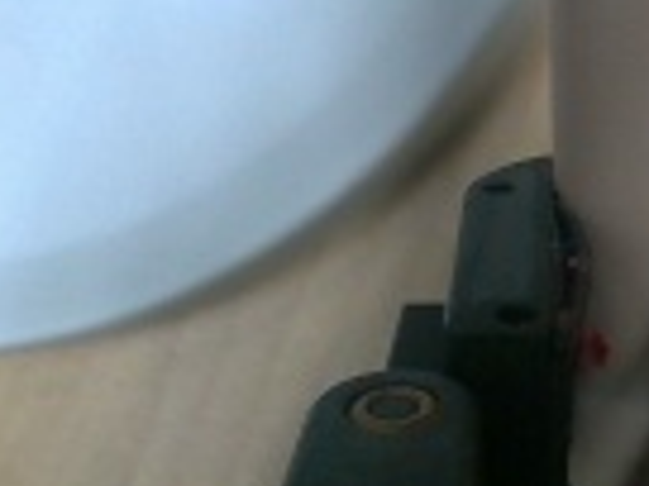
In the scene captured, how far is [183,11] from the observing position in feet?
0.523

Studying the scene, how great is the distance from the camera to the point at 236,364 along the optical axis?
0.541 ft

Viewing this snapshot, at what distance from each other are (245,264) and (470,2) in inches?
1.93

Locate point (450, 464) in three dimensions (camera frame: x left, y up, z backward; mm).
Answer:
(-8, -14, -67)

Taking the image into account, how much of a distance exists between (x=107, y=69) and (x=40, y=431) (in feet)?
0.190

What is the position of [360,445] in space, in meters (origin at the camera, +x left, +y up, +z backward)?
(-0.003, -0.013, -0.070)

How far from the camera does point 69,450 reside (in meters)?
0.173

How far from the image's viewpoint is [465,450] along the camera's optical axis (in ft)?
0.224

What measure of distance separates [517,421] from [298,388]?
8.8 cm

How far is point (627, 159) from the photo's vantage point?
0.081 metres

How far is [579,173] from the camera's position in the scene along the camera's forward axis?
85 mm

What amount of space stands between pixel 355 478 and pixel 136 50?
0.356ft

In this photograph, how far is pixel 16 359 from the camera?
177mm

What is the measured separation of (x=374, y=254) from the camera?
6.24 inches

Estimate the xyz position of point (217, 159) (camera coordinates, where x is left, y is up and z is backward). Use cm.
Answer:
(1.5, 1.2, -15.6)

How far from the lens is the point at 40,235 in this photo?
16.4cm
